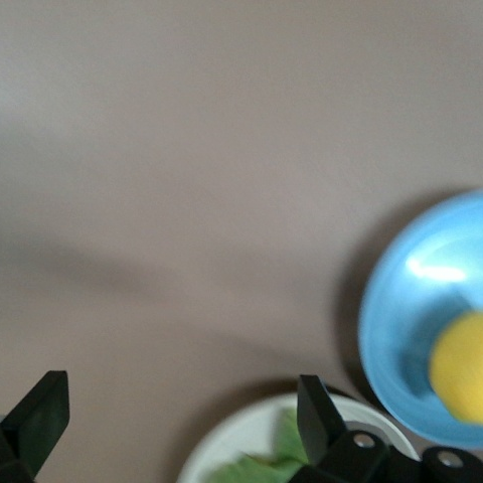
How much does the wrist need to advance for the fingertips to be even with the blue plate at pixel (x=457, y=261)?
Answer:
14 centimetres
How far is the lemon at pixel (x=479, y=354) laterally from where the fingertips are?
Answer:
19 centimetres to the right
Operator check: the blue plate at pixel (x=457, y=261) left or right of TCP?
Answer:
right
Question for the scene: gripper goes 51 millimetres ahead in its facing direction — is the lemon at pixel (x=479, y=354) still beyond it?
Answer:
yes
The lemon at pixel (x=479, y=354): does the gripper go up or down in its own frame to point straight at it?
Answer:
down
